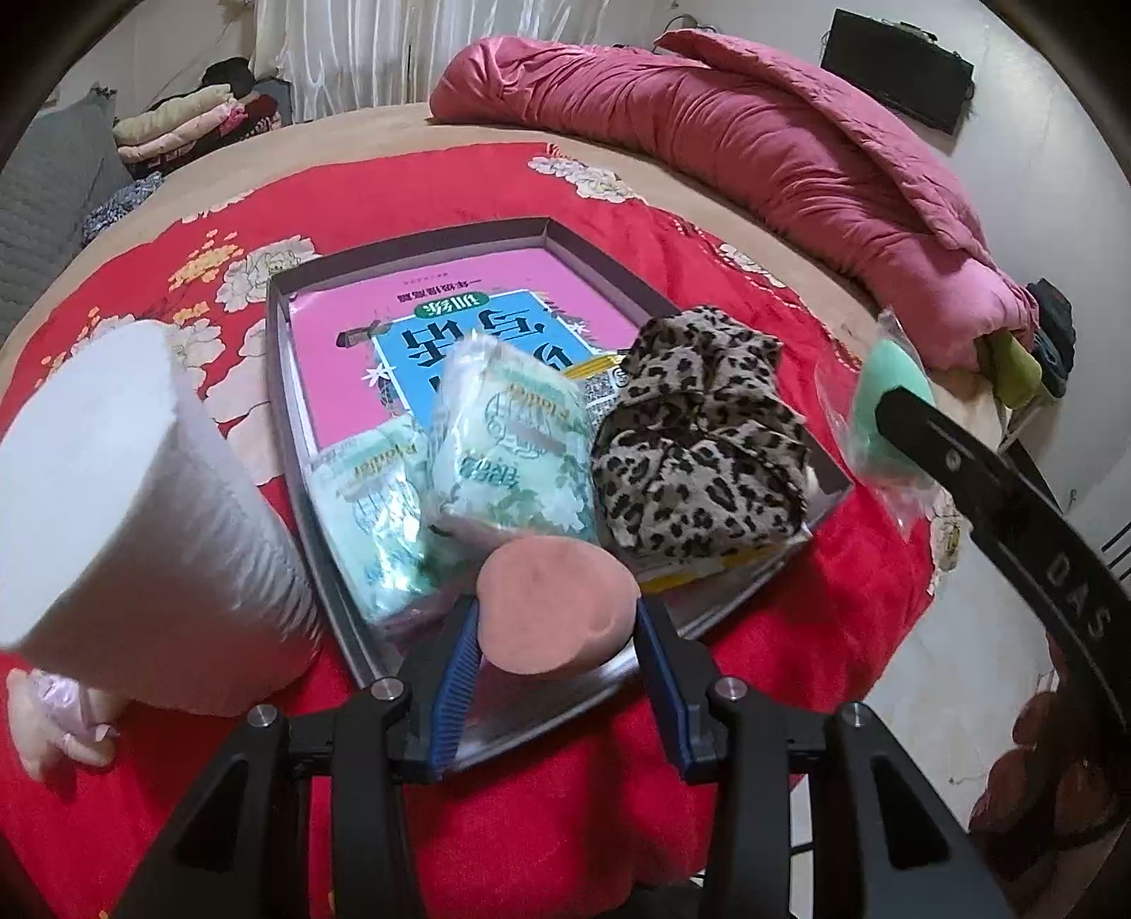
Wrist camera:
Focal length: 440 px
Query: Suppose the image were accidentally flipped top-to-bottom. On which side of centre would the grey tray located at (325,552) then be, left or right?
Result: Left.
Query: Which has less clearance from the photo's bottom edge, the pink book located at (452,311) or the round pink sponge located at (559,609)?
Result: The round pink sponge.
